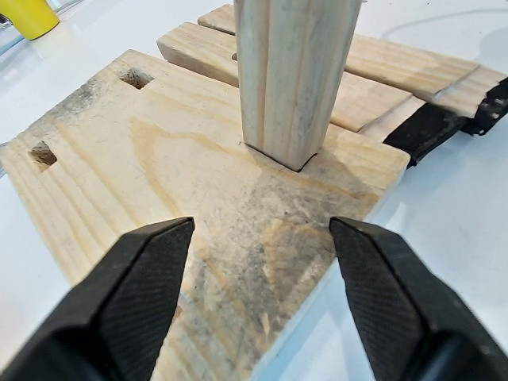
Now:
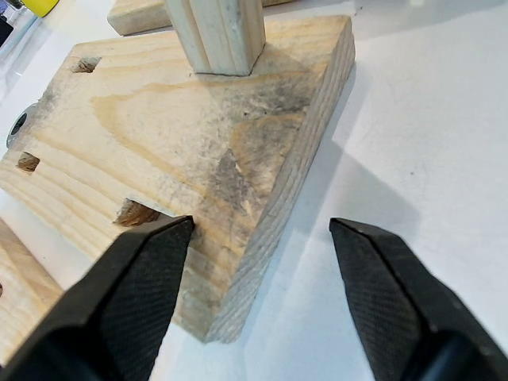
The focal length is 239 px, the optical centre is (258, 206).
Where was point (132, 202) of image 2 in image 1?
hidden
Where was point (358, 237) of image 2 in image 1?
on the gripper
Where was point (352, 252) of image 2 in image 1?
on the gripper
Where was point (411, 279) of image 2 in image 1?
on the gripper
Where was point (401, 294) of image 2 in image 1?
on the gripper
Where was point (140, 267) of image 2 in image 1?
on the gripper
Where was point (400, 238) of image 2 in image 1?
on the gripper
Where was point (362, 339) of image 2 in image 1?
on the gripper
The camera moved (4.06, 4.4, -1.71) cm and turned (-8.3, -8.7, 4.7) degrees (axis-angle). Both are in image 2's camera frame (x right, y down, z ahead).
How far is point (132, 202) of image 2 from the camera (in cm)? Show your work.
In image 1: hidden, so can't triangulate
Estimated depth ≈ 11.7 cm
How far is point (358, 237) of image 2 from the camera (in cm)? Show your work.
In image 1: it moves with the camera, so can't triangulate
Estimated depth ≈ 7.5 cm
